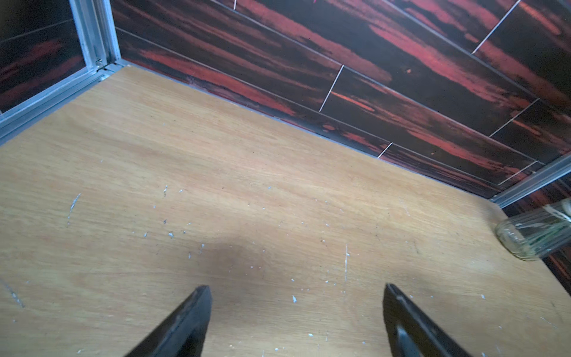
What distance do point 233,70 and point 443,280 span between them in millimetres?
557

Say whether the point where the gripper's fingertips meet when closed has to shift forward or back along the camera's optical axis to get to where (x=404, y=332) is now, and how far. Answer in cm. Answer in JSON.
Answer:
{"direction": "back", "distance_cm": 1.9}

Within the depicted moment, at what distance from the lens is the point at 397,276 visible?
1.075ft

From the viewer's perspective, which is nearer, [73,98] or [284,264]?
[284,264]

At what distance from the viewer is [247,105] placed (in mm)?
471

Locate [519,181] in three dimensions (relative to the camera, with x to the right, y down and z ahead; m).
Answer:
(0.742, 0.000, 0.653)

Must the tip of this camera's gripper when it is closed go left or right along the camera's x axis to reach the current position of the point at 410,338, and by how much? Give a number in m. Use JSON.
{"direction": "right", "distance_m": 0.043}

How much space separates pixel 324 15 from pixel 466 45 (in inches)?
11.27

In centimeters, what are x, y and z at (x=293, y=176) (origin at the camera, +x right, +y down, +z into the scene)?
(0.2, -0.7, 38.1)

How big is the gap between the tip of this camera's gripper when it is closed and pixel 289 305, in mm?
169

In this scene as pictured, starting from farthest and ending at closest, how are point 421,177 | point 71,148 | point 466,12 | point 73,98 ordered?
1. point 421,177
2. point 466,12
3. point 73,98
4. point 71,148

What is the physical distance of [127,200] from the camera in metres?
0.243

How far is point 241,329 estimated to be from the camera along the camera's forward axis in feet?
0.678

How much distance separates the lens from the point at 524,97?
461 mm

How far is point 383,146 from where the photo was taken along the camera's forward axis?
0.555 metres

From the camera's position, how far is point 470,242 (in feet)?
1.564

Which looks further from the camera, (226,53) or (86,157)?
(226,53)

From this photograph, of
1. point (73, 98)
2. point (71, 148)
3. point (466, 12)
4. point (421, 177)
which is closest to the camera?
point (71, 148)

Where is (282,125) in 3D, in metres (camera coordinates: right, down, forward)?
(-0.022, -0.125, 0.481)

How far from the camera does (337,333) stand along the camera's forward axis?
0.788ft

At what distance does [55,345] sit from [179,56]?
1.415 feet

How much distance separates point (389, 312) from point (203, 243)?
219mm

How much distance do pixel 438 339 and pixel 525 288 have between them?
63.2 centimetres

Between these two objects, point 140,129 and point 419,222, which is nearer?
point 140,129

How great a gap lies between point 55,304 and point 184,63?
402mm

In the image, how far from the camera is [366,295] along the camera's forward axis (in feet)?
0.936

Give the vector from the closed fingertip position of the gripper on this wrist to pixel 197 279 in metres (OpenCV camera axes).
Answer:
(-0.104, 0.051, 0.124)
